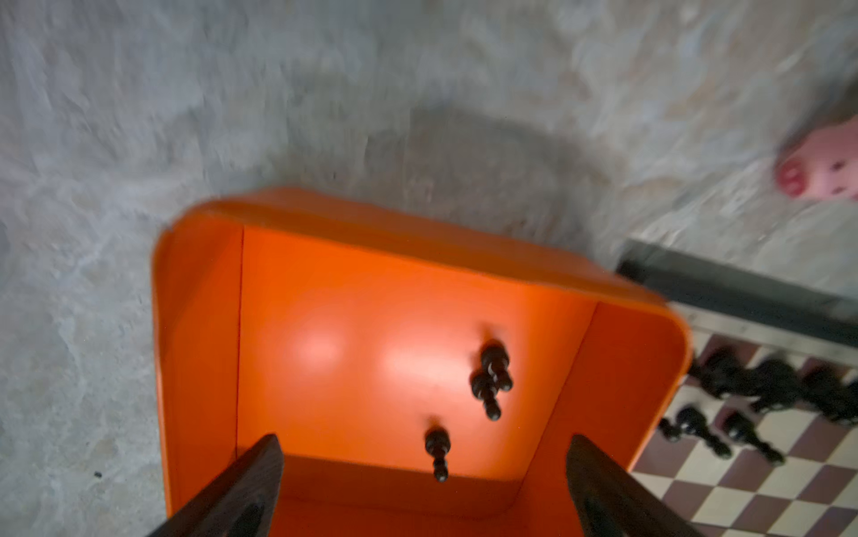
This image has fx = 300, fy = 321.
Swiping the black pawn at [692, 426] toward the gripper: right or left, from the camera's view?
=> Left
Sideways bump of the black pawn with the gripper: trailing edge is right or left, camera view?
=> Left
